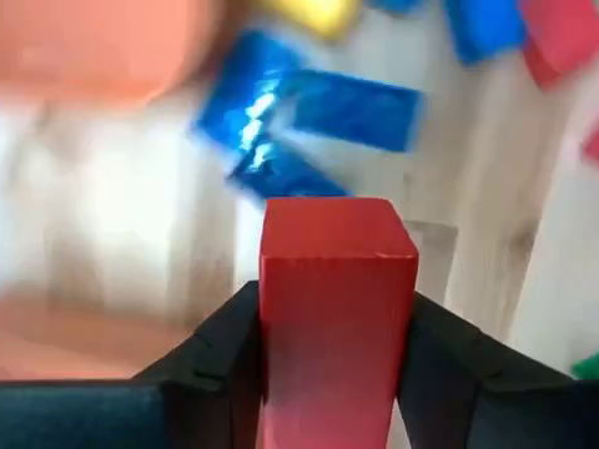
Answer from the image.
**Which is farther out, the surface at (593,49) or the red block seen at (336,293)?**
the surface at (593,49)

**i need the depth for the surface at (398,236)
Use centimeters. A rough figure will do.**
about 8 cm

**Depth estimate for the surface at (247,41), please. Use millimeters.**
about 210 mm

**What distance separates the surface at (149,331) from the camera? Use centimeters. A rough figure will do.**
about 26 cm

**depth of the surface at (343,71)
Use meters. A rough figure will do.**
about 0.23 m

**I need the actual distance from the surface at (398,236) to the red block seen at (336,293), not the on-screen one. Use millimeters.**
about 17 mm

